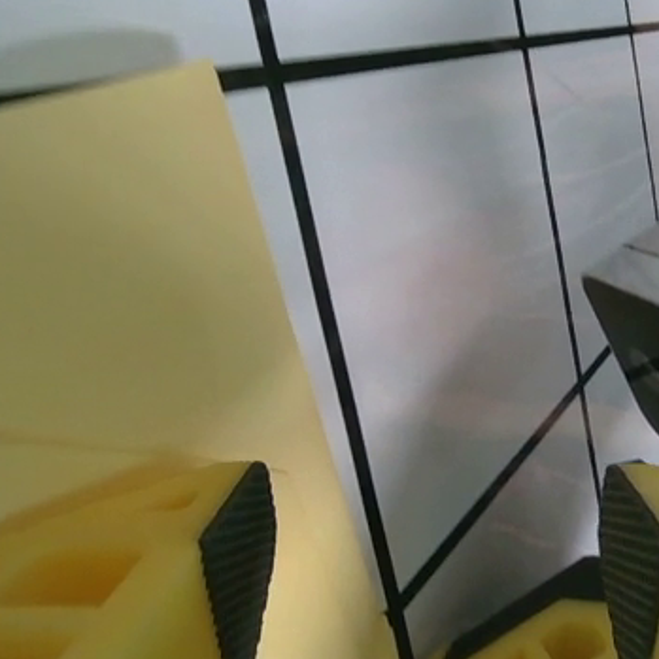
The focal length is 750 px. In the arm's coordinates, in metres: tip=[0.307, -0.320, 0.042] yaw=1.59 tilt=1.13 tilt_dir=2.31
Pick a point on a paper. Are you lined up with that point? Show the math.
Paper: pixel (34, 257)
Spot straight below the gripper: (247, 475)
Error right in the picture: about -0.036 m
Error up in the picture: about 0.029 m
Picture right, in the arm's axes = (cos(yaw), sin(yaw)) = (cos(1.59), sin(1.59)) = (-0.019, 1.000)
Picture up, in the arm's axes = (-sin(yaw), cos(yaw)) = (-1.000, -0.019)
Move = error right * picture right + error up * picture up = -0.036 * (-0.019, 1.000) + 0.029 * (-1.000, -0.019) = (-0.028, -0.037) m
New position = tip + move = (0.307, -0.320) + (-0.028, -0.037) = (0.279, -0.357) m
Distance to move = sqrt((-0.028)^2 + (-0.037)^2) = 0.046 m
Lined up (within 0.02 m)? 0.046 >= 0.02, so no
